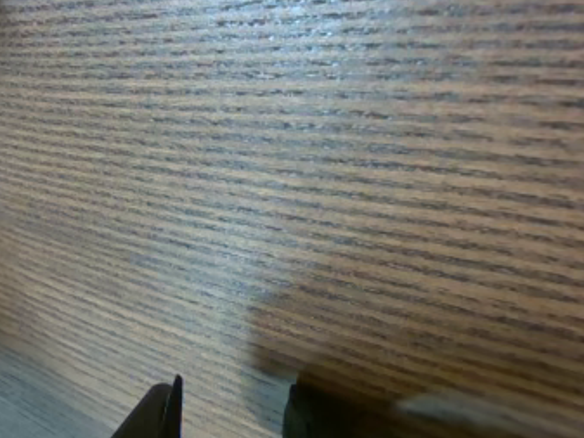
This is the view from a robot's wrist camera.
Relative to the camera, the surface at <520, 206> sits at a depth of 6.5 centimetres.
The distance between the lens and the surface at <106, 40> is 8.6 centimetres.
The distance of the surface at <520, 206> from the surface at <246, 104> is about 3.7 centimetres.
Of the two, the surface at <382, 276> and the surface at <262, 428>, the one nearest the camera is the surface at <382, 276>.
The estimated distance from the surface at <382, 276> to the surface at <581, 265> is 2.4 centimetres.
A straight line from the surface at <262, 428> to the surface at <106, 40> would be 7.4 centimetres long.
